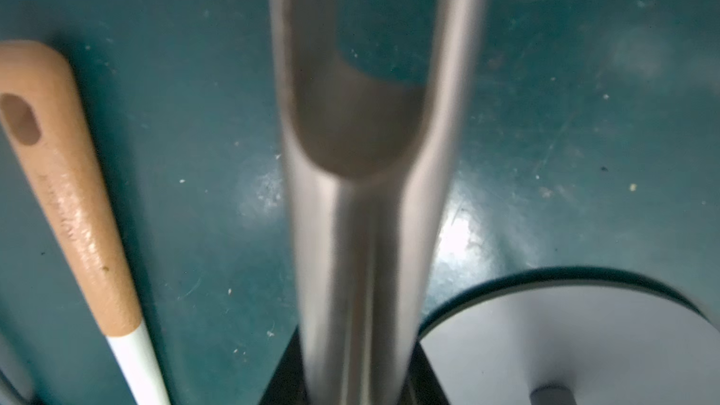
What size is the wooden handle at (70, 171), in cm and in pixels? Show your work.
Physical size ≈ 12.2 cm
Opposite edges: (10, 41), (140, 321)
Apparent size = √((140 - 10)² + (321 - 41)²) = 309 px
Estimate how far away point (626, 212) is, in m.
0.106
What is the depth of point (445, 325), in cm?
13.8
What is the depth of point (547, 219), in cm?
11.1
